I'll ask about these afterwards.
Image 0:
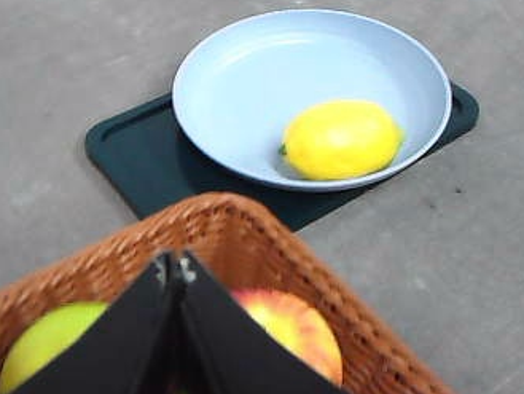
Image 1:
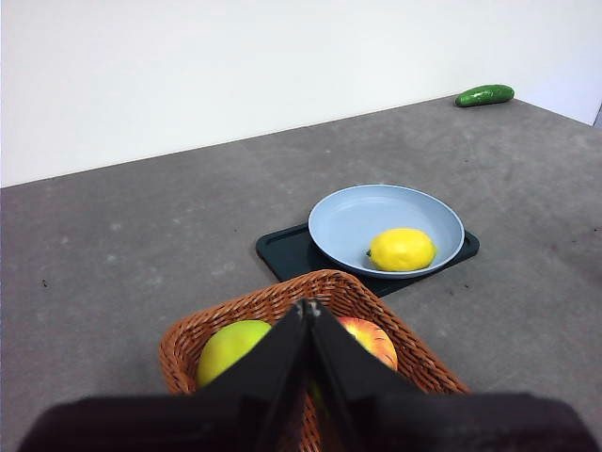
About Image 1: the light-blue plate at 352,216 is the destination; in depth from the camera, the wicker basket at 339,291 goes farther
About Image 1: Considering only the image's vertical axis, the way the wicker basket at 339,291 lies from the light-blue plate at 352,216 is down.
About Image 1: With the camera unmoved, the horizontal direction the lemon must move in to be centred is left.
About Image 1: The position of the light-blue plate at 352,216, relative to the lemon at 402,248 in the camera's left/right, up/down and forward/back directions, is 4.1cm left, 4.1cm up and 14.4cm forward.
